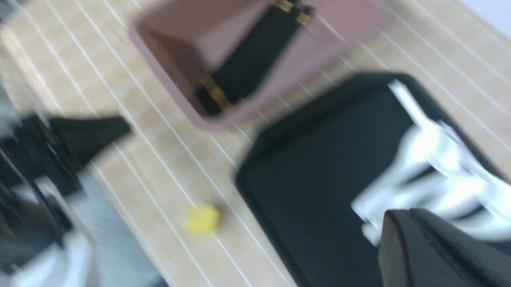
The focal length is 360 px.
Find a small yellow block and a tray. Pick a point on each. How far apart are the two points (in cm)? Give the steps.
Small yellow block: at (203, 219), depth ≈ 46.3 cm
Tray: at (319, 174), depth ≈ 49.8 cm
Difference in the image plane ≈ 16.5 cm
Depth difference = 49.8 - 46.3 = 3.5 cm
Total distance = √(difference in the image plane² + depth difference²) = √(16.5² + 3.5²) = 16.9 cm
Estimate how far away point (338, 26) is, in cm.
56.5
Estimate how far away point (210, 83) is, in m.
0.552
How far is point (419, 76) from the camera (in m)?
0.535
